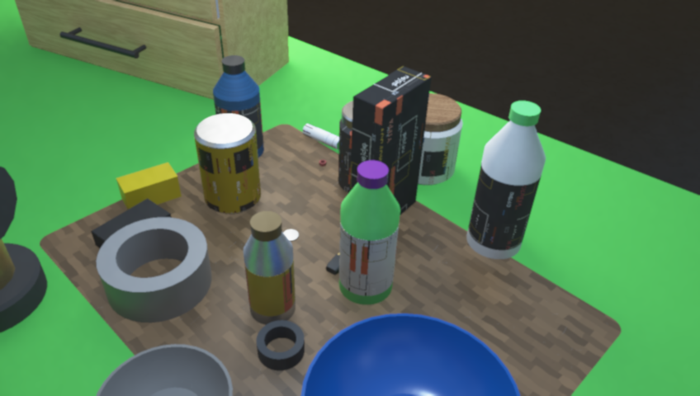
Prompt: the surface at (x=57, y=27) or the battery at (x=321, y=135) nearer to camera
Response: The closer one is the battery at (x=321, y=135).

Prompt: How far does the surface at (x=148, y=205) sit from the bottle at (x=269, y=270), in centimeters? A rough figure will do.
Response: 24 cm or so.

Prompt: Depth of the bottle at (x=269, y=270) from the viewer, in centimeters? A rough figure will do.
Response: Depth: 59 cm.

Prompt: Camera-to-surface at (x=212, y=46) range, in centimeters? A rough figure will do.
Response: It's about 92 cm away.

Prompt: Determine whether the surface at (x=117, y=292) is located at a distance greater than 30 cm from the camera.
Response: Yes

